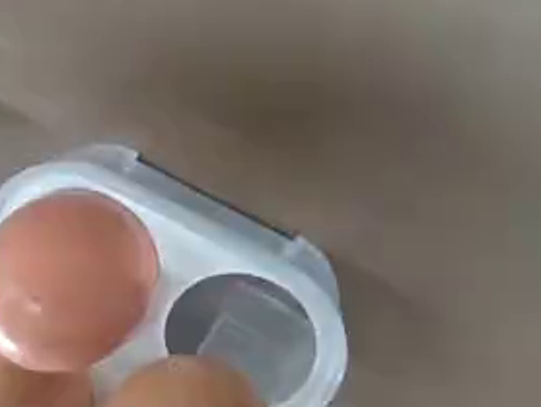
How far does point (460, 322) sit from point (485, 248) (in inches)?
0.95

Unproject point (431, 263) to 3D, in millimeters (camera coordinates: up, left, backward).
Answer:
(-18, -46, -221)

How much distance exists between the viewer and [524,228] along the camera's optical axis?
0.708ft

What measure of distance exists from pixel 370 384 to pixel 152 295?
0.08m

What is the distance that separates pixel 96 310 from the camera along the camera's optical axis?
0.574ft

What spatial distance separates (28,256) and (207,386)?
62 mm

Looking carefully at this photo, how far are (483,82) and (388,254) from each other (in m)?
0.06

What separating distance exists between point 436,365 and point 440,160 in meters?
0.06

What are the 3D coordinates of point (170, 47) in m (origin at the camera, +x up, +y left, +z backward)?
(0.043, 0.028, -0.209)

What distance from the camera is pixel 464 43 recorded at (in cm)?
20.2

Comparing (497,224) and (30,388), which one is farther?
(497,224)

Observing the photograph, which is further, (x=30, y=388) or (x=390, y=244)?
(x=390, y=244)

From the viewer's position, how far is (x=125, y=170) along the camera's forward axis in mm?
205

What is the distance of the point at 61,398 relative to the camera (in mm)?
197

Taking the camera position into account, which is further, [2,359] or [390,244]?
[390,244]

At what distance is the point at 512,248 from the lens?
0.22 m

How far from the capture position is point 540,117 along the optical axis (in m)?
0.21

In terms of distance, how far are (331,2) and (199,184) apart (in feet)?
0.21

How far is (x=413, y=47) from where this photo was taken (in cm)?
20.4

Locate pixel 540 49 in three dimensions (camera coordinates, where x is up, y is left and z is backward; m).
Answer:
(0.040, -0.071, -0.201)

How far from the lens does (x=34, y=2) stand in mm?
208
